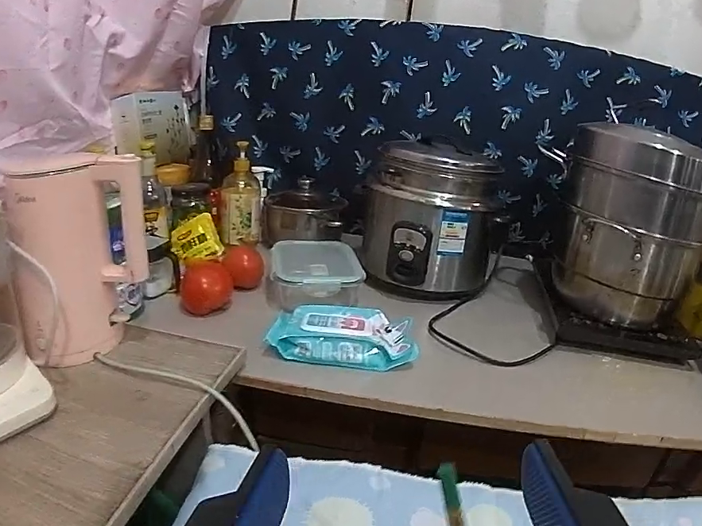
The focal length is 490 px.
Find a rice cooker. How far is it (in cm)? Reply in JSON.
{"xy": [433, 228], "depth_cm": 80.5}
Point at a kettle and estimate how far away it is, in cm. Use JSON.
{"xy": [75, 261], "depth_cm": 47.0}
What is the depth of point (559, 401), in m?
0.631
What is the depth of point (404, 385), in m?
0.627
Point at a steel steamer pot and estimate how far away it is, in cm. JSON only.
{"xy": [636, 218], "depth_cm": 69.0}
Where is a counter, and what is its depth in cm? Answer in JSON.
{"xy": [546, 392], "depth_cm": 64.9}
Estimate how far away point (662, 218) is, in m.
0.677
